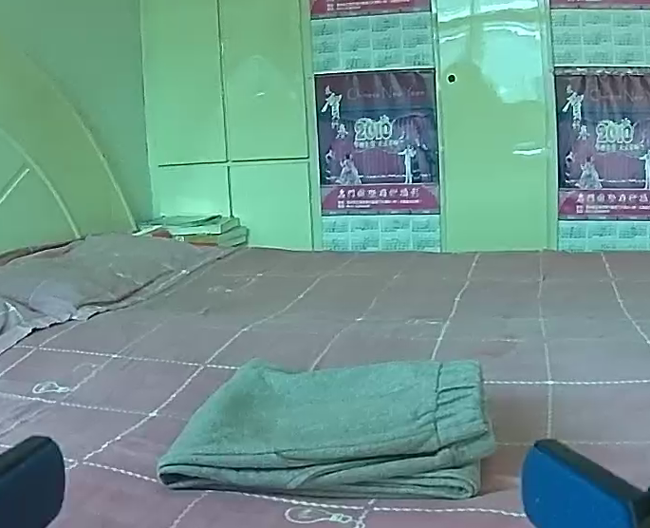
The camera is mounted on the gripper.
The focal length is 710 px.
Where along the depth axis is the surface at 612,101, counting from the camera in meters? Tell me briefly. Roughly 2.03m from the viewpoint.
How far away does the surface at 628,87 sit from the point where this was shot in meters? Tell me briefly. 2.00m from the camera.
I want the one farther from the camera, the surface at 20,257 or the surface at 485,235. Tell me briefly. It would be the surface at 485,235.
Give me the range from the camera to the surface at 281,41. Measure in meters. Tell me briefly. Somewhere near 2.23m.
Depth estimate for the surface at 216,94, please. Measure in meters. Tell me briefly. I'd say 2.32m.
Range to the surface at 104,91 in meters? Tell me briefly. I'd say 2.13m.
